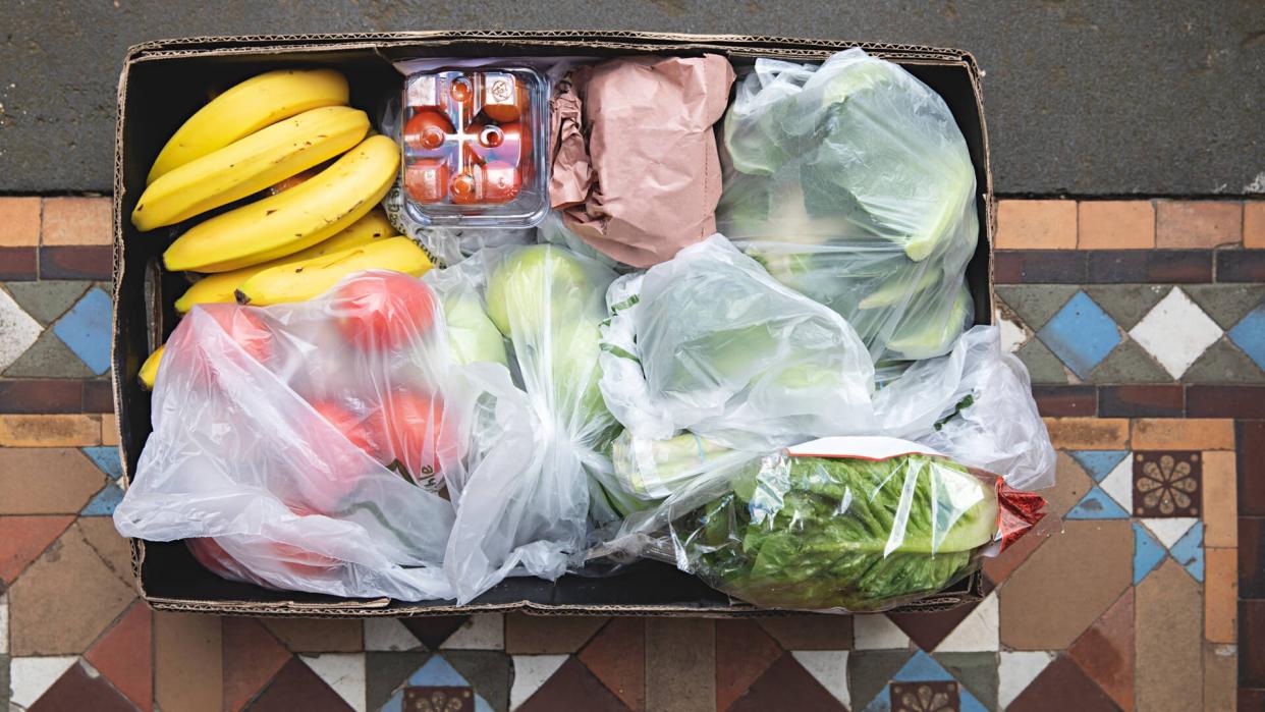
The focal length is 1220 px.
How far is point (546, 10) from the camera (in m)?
1.005
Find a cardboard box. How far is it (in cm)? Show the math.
Position in the image: (372, 74)
Edge pixels: (119, 309), (992, 220)
Span in the image = sqrt((992 - 119)^2 + (309 - 220)^2) = 878 px
Physical span: about 61.7 cm
Depth = focal length * physical span / span in the image = 1220 * 61.7 / 878 = 85.7 cm
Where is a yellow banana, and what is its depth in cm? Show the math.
Position in the image: (290, 214)
Edge pixels: (168, 270), (398, 163)
Span in the image = sqrt((398 - 168)^2 + (270 - 163)^2) = 254 px
Physical span: about 17.5 cm
Depth = focal length * physical span / span in the image = 1220 * 17.5 / 254 = 84.1 cm
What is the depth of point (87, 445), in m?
0.996
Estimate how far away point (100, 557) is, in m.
0.994
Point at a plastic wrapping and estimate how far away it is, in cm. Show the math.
Position in the image: (832, 525)
Edge pixels: (594, 551), (1038, 513)
Span in the image = sqrt((1038 - 594)^2 + (551 - 513)^2) = 446 px
Physical span: about 28.3 cm
Depth = focal length * physical span / span in the image = 1220 * 28.3 / 446 = 77.4 cm
